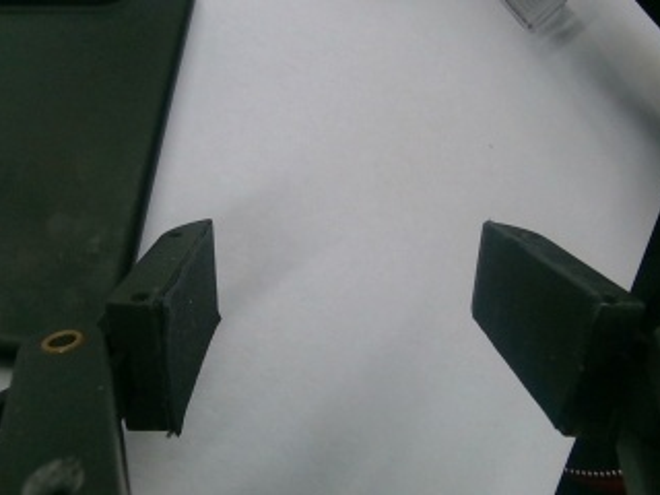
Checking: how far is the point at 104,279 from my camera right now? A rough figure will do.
I'd say 0.12 metres.
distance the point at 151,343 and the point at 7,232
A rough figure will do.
That's roughly 0.07 metres.
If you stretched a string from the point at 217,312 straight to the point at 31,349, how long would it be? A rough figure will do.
My estimate is 0.05 metres.
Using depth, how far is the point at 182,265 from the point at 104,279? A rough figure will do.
0.05 metres or so.
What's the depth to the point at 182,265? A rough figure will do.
The camera is 0.08 metres from the point at 182,265.
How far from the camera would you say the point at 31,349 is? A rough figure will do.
About 0.06 metres.
